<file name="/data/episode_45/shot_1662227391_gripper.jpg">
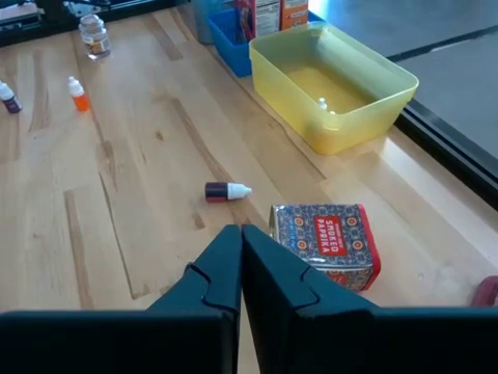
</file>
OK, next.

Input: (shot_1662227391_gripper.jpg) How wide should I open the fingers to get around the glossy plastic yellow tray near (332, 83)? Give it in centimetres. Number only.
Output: 20.7
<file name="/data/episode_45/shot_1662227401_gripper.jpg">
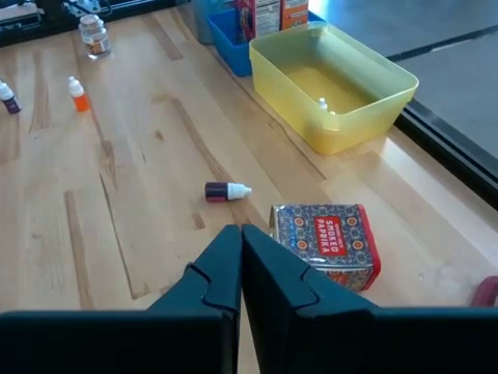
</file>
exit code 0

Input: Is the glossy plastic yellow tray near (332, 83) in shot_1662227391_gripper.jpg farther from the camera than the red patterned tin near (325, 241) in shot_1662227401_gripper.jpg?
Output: Yes
